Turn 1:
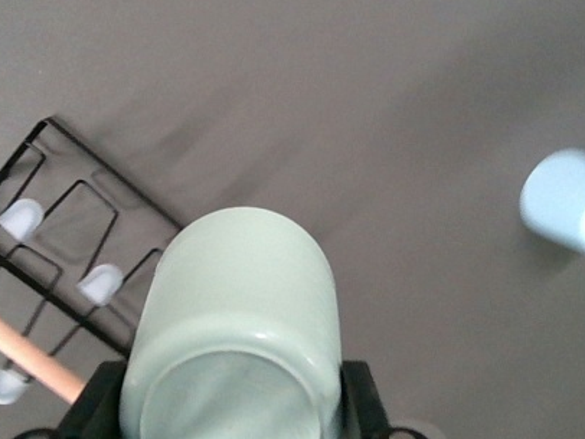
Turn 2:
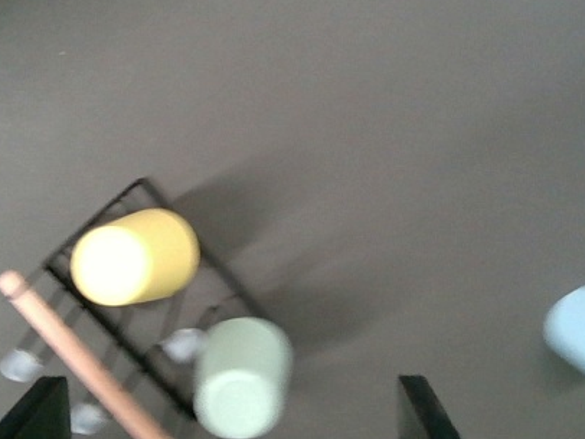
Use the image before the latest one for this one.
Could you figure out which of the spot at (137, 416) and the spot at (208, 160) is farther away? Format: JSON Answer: {"value": "spot at (208, 160)"}
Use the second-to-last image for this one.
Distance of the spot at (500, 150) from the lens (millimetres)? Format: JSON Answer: {"value_mm": 502}
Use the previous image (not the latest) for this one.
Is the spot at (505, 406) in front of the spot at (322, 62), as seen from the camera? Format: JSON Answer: {"value": false}
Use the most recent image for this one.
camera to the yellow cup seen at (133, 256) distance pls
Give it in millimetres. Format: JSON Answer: {"value_mm": 387}
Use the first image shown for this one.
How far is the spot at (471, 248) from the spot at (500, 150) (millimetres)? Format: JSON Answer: {"value_mm": 93}
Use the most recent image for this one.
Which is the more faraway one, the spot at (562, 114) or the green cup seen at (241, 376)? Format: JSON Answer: {"value": "spot at (562, 114)"}
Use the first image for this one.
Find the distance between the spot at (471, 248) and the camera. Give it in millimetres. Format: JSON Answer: {"value_mm": 528}
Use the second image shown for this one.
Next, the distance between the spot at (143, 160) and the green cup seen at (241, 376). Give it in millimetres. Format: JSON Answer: {"value_mm": 227}
